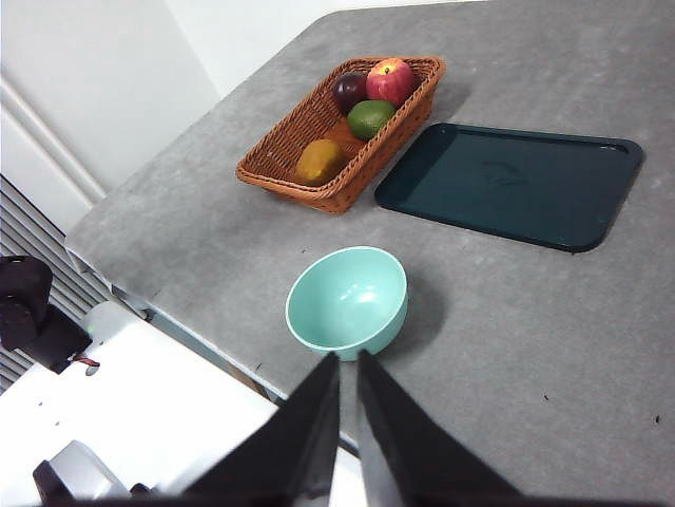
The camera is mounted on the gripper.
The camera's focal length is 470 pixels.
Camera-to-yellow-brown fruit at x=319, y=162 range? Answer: 61.0 centimeters.
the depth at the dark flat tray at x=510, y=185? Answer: 53.8 centimeters.
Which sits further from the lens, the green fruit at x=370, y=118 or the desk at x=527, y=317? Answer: The green fruit.
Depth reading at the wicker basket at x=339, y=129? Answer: 73.1 centimeters.
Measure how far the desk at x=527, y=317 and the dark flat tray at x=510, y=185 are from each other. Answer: 17.5 centimeters.
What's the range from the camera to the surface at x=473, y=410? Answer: 38.8 centimeters.
